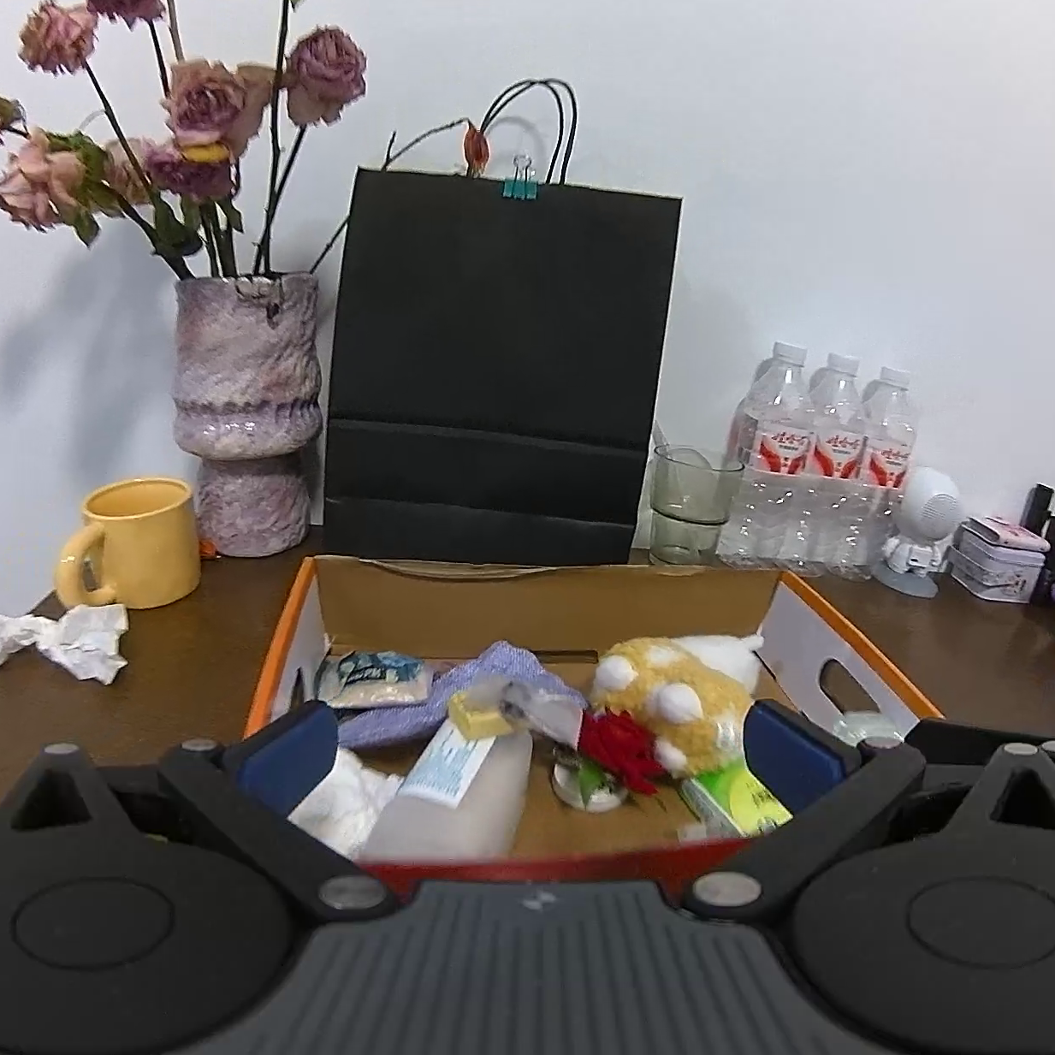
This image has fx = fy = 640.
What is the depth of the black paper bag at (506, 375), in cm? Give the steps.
Physical span ≈ 25.0 cm
Opposite edges: (331, 356), (656, 392)
Span in the image = √((656 − 331)² + (392 − 356)²) = 327 px
Depth = focal length × physical span ÷ span in the image = 640 × 25.0 ÷ 327 = 48.9 cm
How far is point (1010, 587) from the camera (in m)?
0.613
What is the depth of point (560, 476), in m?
0.499
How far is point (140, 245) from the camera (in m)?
0.497
